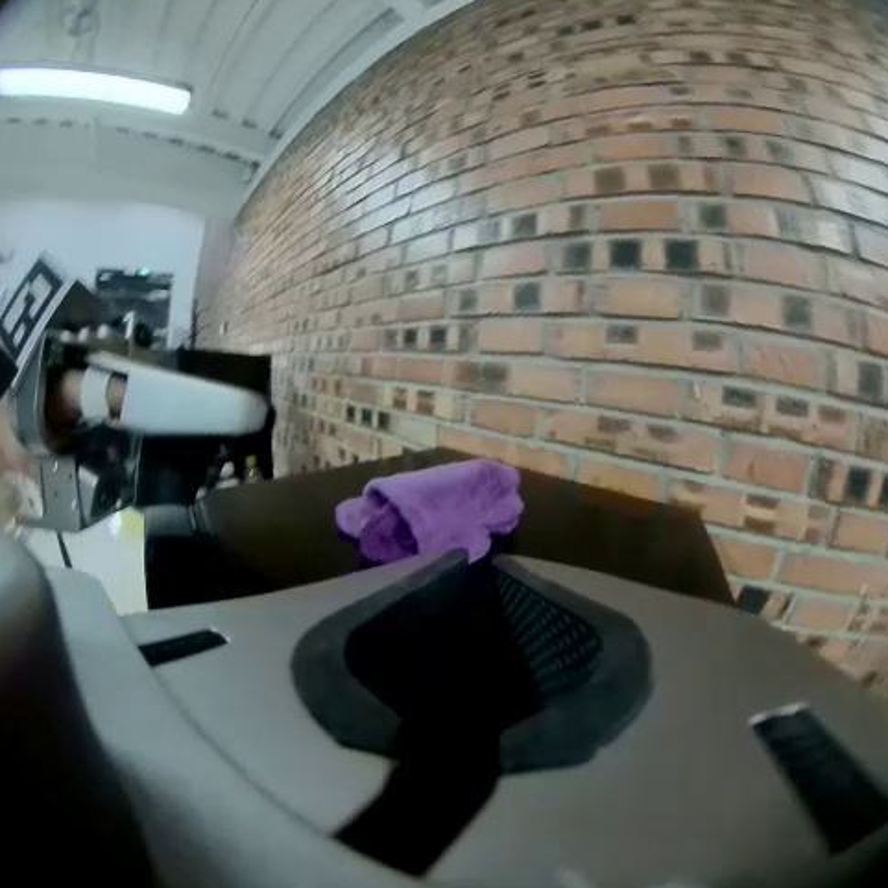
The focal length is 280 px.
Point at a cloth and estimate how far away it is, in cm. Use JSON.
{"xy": [434, 501], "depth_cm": 16.5}
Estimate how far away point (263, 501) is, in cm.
20.7
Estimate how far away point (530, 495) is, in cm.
30.8
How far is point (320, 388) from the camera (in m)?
0.751
